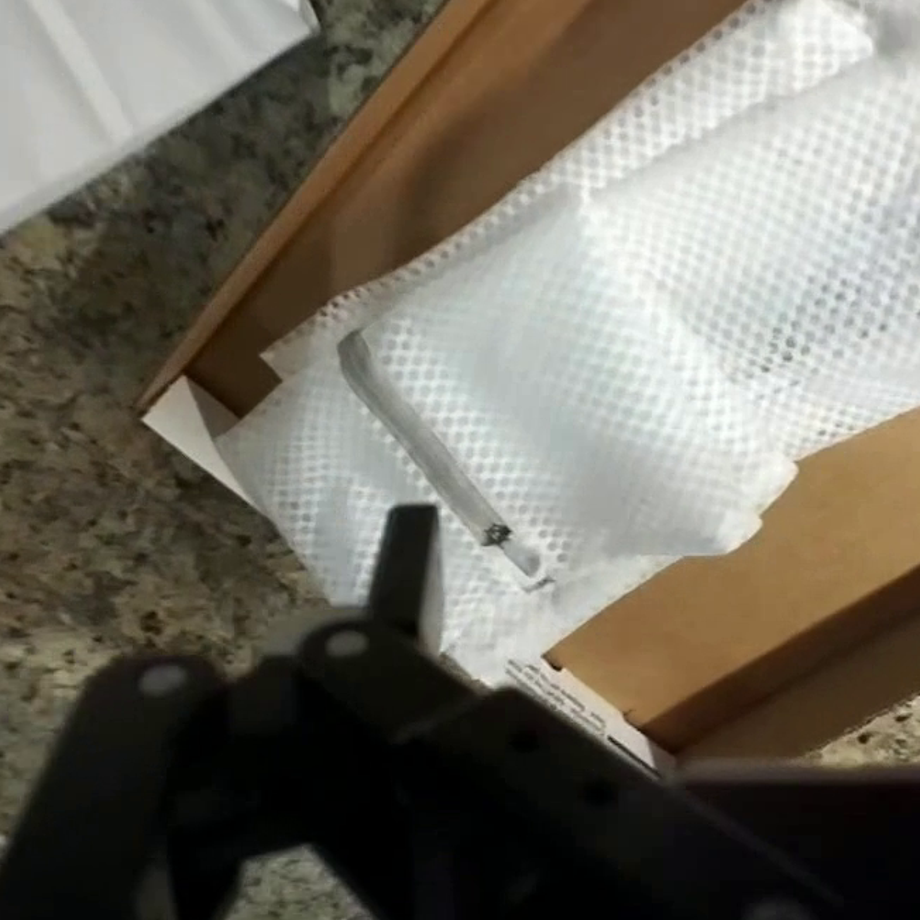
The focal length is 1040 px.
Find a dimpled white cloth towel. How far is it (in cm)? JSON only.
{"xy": [793, 254], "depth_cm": 36.9}
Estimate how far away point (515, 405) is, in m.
0.409
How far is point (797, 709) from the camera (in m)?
0.511
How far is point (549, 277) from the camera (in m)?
0.381
